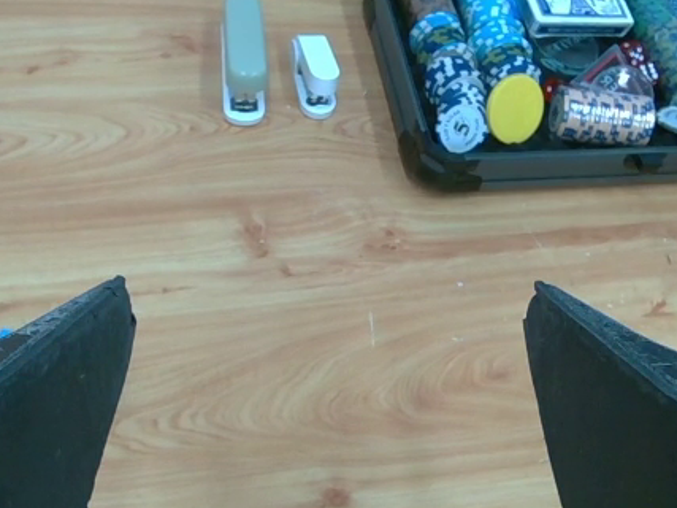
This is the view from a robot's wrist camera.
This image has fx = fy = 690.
### Quick one: depth of pixel x=541, y=362 in inches? Tell me briefly.
The depth is 5.5 inches.

### how far away is pixel x=584, y=80 from the camera in this shot
(in inches) Tell me briefly.
The depth is 20.9 inches.

### Tell me which of pixel x=281, y=431 and pixel x=273, y=130 is more distant from the lens. Tell me briefly.
My answer is pixel x=273, y=130.

